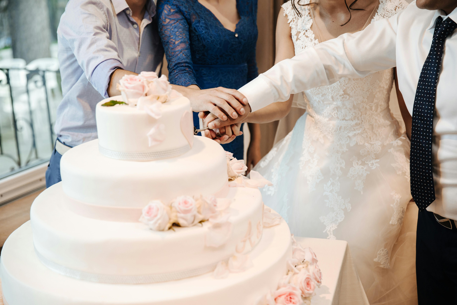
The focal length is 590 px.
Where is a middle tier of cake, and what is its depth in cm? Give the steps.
Position in the image: (138, 241)
Endpoints: (34, 243), (260, 237)
Size in the image = sqrt((260 - 34)^2 + (243 - 237)^2) = 226 px
Real size ≈ 39.1 cm
Depth = focal length * real size / size in the image = 590 * 39.1 / 226 = 102.1 cm
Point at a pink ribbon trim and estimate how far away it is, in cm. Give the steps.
Position in the image: (117, 210)
Endpoints: (70, 210), (225, 196)
Size in the image = sqrt((225 - 70)^2 + (210 - 196)^2) = 156 px
Real size ≈ 27.4 cm
Depth = focal length * real size / size in the image = 590 * 27.4 / 156 = 103.6 cm
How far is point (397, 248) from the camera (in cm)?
146.8
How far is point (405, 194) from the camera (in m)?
1.50
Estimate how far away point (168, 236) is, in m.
1.00
